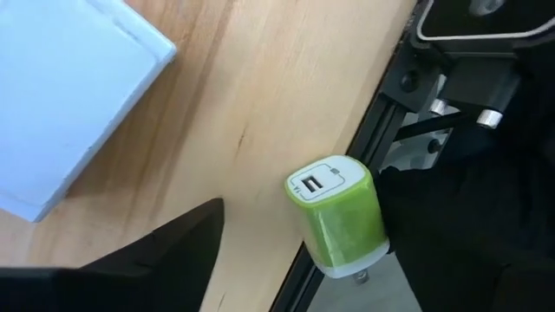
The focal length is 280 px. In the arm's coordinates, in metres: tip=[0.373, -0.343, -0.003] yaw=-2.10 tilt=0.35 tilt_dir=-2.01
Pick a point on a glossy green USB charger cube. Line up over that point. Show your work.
Glossy green USB charger cube: at (336, 217)
Spot straight below the gripper: (305, 207)
Offset right in the image ≈ 0.003 m
Offset up in the image ≈ 0.005 m, ignoring height (the point only appears below the landing spot because of the viewpoint)
Image right, in the arm's axes = (cos(yaw), sin(yaw)) = (cos(-2.10), sin(-2.10)) = (-0.505, -0.863)
Image up, in the arm's axes = (-sin(yaw), cos(yaw)) = (0.863, -0.505)
Move = offset right × image right + offset up × image up = 0.003 × (-0.505, -0.863) + 0.005 × (0.863, -0.505) = (0.003, -0.005) m
New position = tip + move = (0.373, -0.343) + (0.003, -0.005) = (0.376, -0.348) m
Distance to move = √(0.003² + (-0.005)²) = 0.006 m
Lined up to begin with (within 0.02 m)? 0.006 < 0.02, so yes
